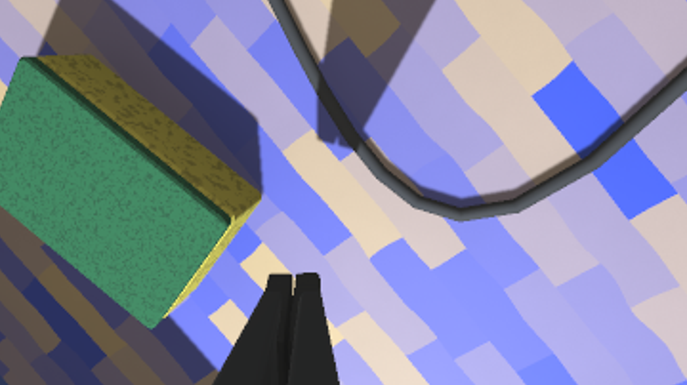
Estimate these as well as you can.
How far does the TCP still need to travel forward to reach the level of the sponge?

approximately 3.7 centimetres

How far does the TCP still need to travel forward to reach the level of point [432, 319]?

approximately 4.1 centimetres

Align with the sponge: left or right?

left

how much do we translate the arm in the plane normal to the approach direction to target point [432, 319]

right 5.3 centimetres, down 3.3 centimetres

